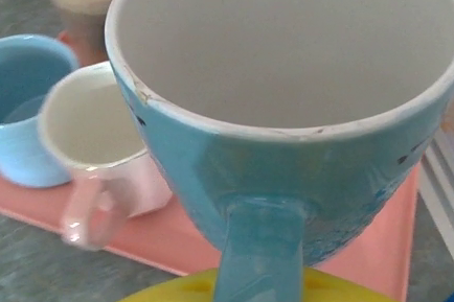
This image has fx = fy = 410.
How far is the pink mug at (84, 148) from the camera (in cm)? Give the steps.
True size ≈ 10.2 cm
Opposite edges: (54, 86), (121, 224)
Apparent size = √((121 − 54)² + (224 − 86)²) = 153 px
Depth = focal length × true size ÷ apparent size = 410 × 10.2 ÷ 153 = 27.3 cm
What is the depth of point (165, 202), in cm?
32.8
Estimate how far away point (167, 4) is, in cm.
11.2
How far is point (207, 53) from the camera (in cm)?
12.9
